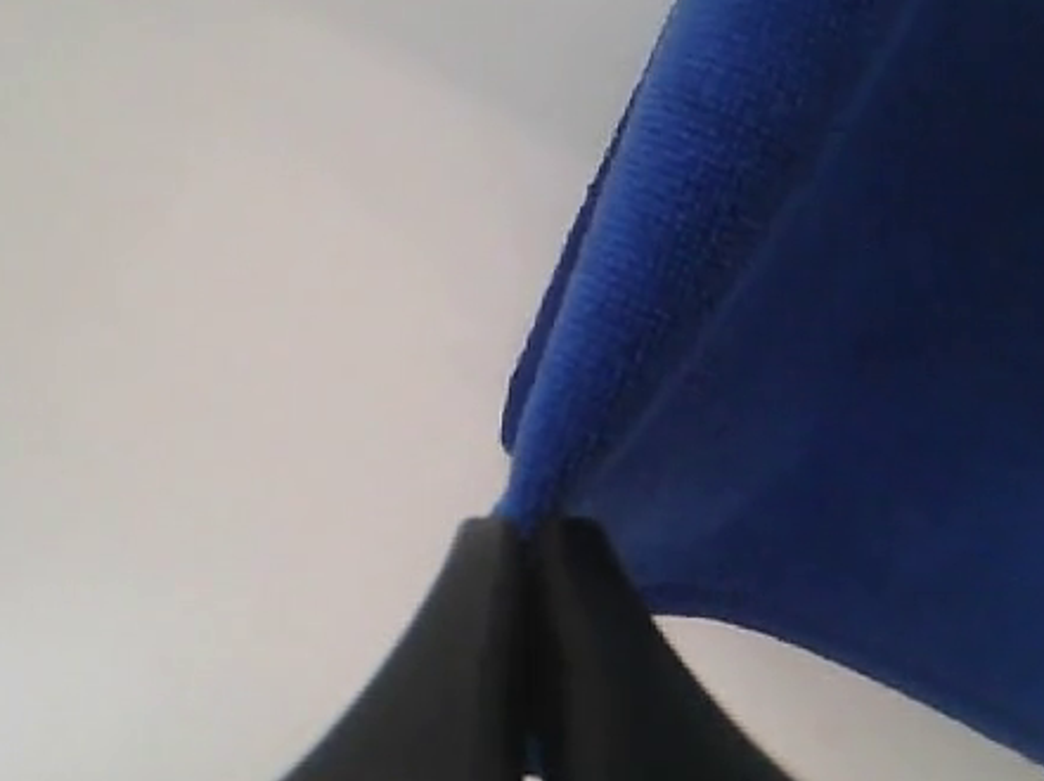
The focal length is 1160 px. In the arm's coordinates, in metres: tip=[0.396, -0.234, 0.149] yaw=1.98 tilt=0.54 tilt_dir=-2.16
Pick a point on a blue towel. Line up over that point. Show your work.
Blue towel: at (898, 368)
Going straight down, the gripper lands at: (707, 505)
Offset right in the image ≈ 0.037 m
Offset up in the image ≈ 0.028 m
Image right, in the arm's axes = (cos(yaw), sin(yaw)) = (cos(1.98), sin(1.98)) = (-0.398, 0.917)
Image up, in the arm's axes = (-sin(yaw), cos(yaw)) = (-0.917, -0.398)
Move = offset right × image right + offset up × image up = 0.037 × (-0.398, 0.917) + 0.028 × (-0.917, -0.398) = (-0.040, 0.023) m
New position = tip + move = (0.396, -0.234) + (-0.040, 0.023) = (0.356, -0.211) m
Distance to move = √((-0.040)² + 0.023²) = 0.046 m
Lined up already (within 0.02 m)? 0.046 ≥ 0.02, so no
